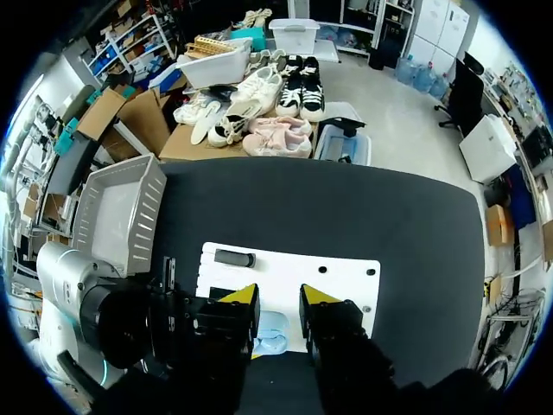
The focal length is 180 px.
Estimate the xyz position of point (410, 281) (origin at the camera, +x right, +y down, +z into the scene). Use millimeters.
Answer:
(234, 115, 251)

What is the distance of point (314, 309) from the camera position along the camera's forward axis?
0.081 metres

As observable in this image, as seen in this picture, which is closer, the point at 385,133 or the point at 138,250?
the point at 138,250

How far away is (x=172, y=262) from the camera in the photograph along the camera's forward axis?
0.150 m

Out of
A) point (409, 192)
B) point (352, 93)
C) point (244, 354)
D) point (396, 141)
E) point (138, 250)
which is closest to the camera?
point (244, 354)

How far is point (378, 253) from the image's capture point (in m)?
0.273

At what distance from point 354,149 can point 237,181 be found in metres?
0.904

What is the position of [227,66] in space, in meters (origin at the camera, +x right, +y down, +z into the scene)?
(-0.279, -0.803, 0.692)

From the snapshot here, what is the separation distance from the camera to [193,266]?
290 millimetres

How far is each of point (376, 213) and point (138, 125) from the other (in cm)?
163.8

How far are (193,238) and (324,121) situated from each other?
114.3 cm

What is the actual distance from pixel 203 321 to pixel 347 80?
7.675 ft

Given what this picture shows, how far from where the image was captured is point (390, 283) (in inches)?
10.04

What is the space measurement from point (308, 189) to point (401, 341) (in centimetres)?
33.8

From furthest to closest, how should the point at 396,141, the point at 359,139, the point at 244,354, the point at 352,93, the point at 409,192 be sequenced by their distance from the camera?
the point at 352,93 > the point at 396,141 > the point at 359,139 > the point at 409,192 > the point at 244,354

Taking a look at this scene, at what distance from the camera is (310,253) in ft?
0.929

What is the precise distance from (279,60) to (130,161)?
0.947 meters

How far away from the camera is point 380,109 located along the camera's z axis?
1.381m

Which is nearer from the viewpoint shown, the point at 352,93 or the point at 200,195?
the point at 200,195

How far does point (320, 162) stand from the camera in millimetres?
334

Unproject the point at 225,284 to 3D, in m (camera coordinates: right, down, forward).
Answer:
(-0.087, 0.109, 0.269)

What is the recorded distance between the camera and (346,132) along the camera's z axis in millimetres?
975
